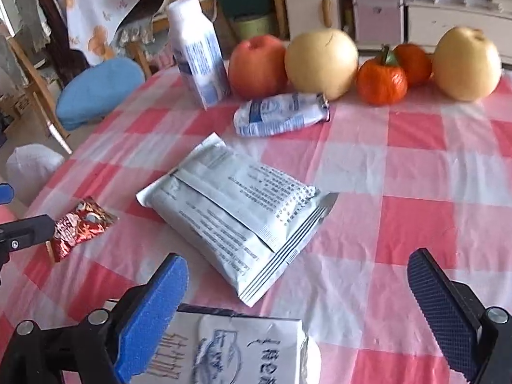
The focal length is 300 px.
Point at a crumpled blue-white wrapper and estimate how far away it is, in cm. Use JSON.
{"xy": [281, 112], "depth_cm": 27.5}
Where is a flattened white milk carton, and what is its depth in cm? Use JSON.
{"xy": [233, 364], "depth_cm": 11.7}
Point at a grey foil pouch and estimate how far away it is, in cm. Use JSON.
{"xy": [238, 215], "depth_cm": 19.5}
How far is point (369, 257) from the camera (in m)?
0.18
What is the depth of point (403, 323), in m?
0.15
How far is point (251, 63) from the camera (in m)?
0.30
